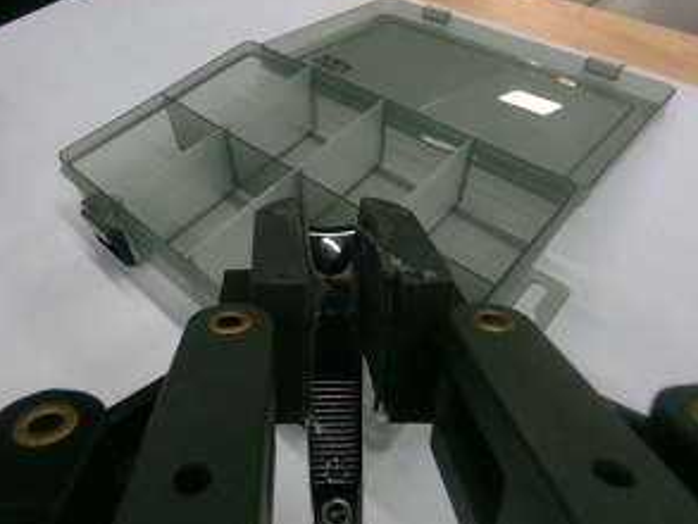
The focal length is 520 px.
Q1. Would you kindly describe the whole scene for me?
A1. A translucent grey plastic case with its lid open and several divided compartments rests on a white surface. In the foreground, a black gripper has a slim, shiny object between its jaws. A strip of wood-coloured surface is visible in the upper right corner.

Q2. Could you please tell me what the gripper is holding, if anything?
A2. The gripper is holding a slim, shiny metal object with a ridged section that looks like a nail clipper.

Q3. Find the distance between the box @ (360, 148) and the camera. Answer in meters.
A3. 0.256

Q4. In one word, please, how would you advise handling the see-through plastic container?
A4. Gently

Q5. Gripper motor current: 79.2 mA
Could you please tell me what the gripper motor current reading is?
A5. The gripper motor current reading is 79.2 mA.

